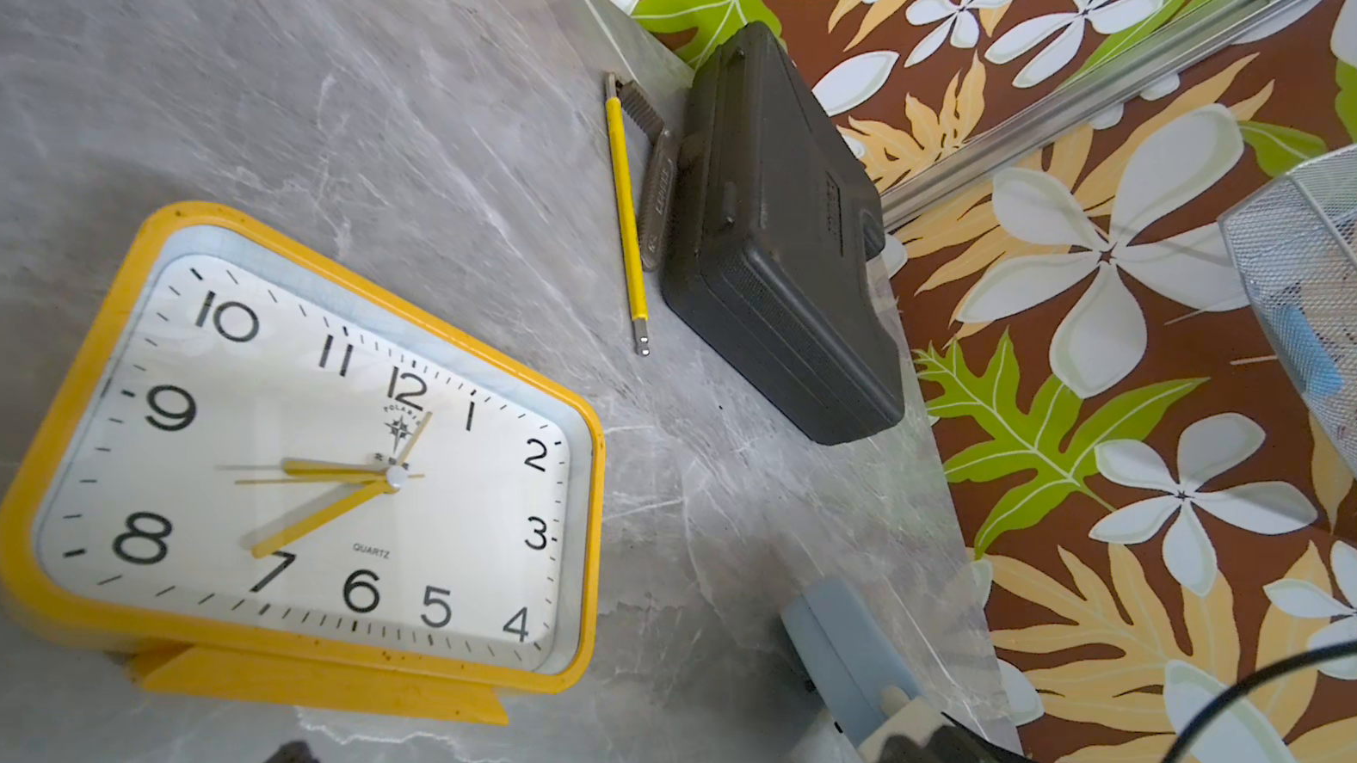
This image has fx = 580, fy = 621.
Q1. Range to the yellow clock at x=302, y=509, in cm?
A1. Around 15.0 cm.

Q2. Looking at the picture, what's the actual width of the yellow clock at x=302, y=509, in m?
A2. Maybe 0.145 m.

